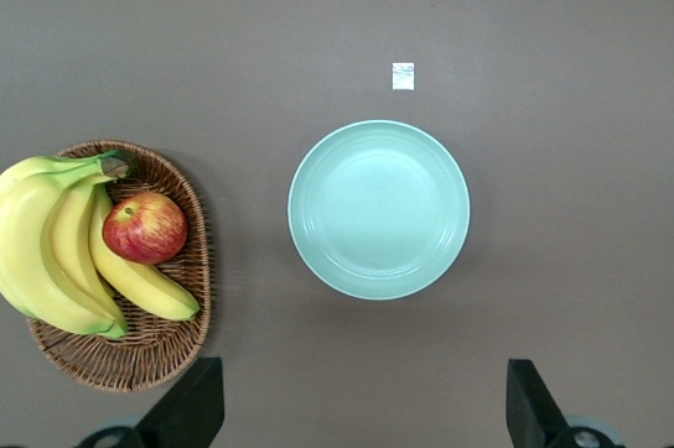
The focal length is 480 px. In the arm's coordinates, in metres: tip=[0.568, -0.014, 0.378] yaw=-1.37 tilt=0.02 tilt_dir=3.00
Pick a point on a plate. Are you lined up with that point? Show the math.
Plate: at (379, 209)
Going straight down, the gripper lands at: (390, 205)
Gap right in the picture ~ -0.013 m
Gap up in the picture ~ -0.004 m
Picture right, in the arm's axes = (cos(yaw), sin(yaw)) = (cos(-1.37), sin(-1.37)) = (0.199, -0.980)
Picture up, in the arm's axes = (-sin(yaw), cos(yaw)) = (0.980, 0.199)
Move = gap right * picture right + gap up * picture up = -0.013 * (0.199, -0.980) + (-0.004) * (0.980, 0.199) = (-0.007, 0.012) m
New position = tip + move = (0.568, -0.014) + (-0.007, 0.012) = (0.561, -0.002) m
Distance to move = sqrt((-0.007)**2 + 0.012**2) = 0.014 m
Lined up (within 0.02 m)? 0.014 < 0.02, so yes
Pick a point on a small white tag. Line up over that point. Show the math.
Small white tag: at (403, 76)
Going straight down, the gripper lands at: (390, 205)
Gap right in the picture ~ 0.016 m
Gap up in the picture ~ 0.145 m
Picture right, in the arm's axes = (cos(yaw), sin(yaw)) = (cos(-1.37), sin(-1.37)) = (0.199, -0.980)
Picture up, in the arm's axes = (-sin(yaw), cos(yaw)) = (0.980, 0.199)
Move = gap right * picture right + gap up * picture up = 0.016 * (0.199, -0.980) + 0.145 * (0.980, 0.199) = (0.145, 0.013) m
New position = tip + move = (0.568, -0.014) + (0.145, 0.013) = (0.713, -0.001) m
Distance to move = sqrt(0.145**2 + 0.013**2) = 0.146 m
Lined up to begin with (within 0.02 m)? 0.146 >= 0.02, so no
